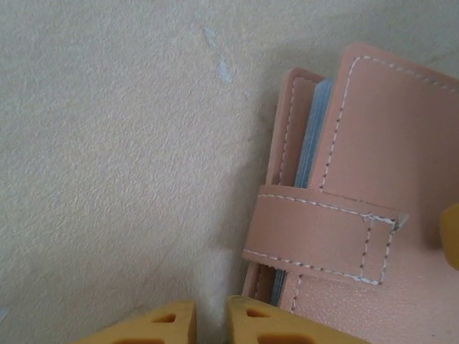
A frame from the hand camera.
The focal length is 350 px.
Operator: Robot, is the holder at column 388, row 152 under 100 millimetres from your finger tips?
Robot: yep
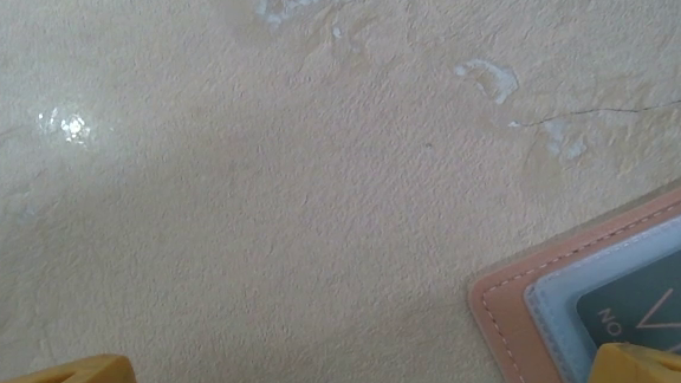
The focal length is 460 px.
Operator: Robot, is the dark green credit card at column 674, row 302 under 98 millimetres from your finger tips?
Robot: yep
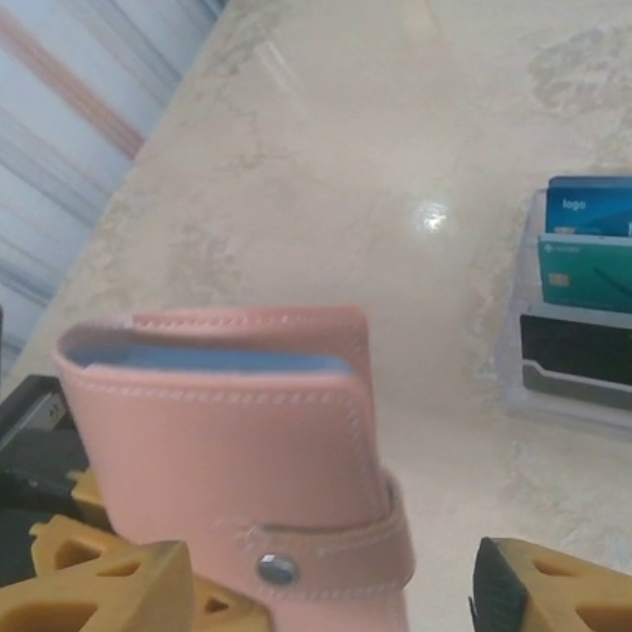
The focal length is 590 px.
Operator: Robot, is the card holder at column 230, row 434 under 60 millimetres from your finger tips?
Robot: yep
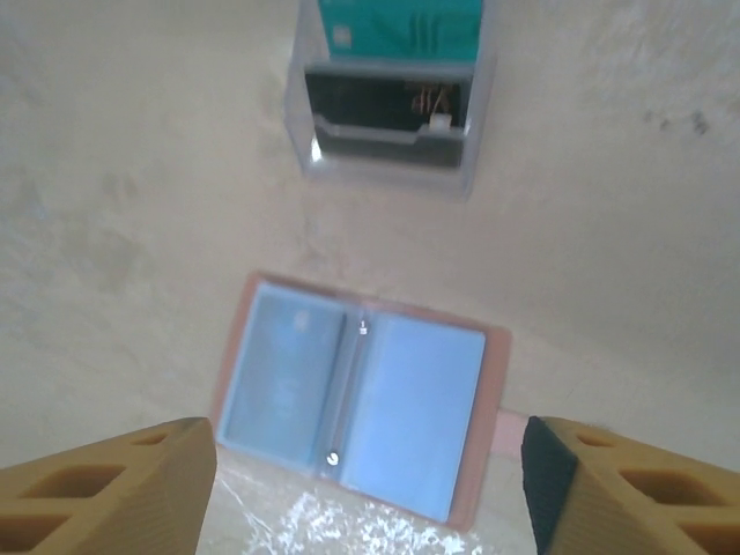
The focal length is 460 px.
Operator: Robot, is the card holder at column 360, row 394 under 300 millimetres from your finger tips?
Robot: yep
